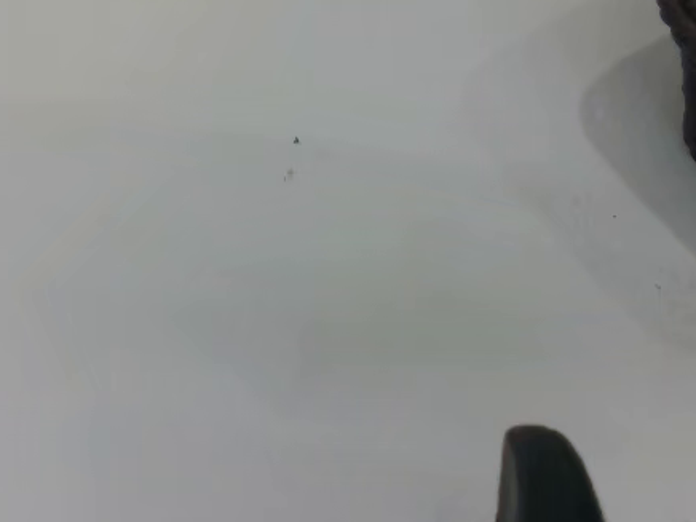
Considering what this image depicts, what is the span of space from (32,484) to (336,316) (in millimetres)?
156

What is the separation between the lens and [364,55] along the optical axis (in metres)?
0.548

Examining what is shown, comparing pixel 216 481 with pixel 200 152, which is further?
pixel 200 152

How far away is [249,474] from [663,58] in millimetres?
327

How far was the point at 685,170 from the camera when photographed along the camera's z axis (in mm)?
518

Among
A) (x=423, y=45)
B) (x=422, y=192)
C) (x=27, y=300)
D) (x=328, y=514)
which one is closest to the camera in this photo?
(x=328, y=514)

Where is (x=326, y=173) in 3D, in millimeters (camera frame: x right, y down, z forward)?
(-11, -46, 509)

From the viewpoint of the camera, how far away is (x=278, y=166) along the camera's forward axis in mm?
510

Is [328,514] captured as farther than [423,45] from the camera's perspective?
No

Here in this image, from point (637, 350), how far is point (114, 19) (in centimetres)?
33.4

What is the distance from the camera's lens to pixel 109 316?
0.465m

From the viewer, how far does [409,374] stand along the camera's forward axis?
45.5cm

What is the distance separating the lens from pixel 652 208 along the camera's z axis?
506 millimetres

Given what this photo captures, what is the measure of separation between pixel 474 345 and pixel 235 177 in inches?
5.93

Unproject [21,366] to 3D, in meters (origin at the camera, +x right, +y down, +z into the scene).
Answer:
(-0.151, 0.049, 0.451)

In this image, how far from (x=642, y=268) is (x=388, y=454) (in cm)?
16.0

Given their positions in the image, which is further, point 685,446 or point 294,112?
point 294,112

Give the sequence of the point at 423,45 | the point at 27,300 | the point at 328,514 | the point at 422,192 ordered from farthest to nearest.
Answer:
the point at 423,45, the point at 422,192, the point at 27,300, the point at 328,514

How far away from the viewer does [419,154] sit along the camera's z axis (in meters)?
0.517

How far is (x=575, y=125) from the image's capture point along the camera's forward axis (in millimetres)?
530

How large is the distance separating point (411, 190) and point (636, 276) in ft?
0.391

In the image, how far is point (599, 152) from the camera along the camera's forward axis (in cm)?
52.2

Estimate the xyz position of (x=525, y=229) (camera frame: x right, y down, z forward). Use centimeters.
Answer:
(9.0, -1.6, 49.7)
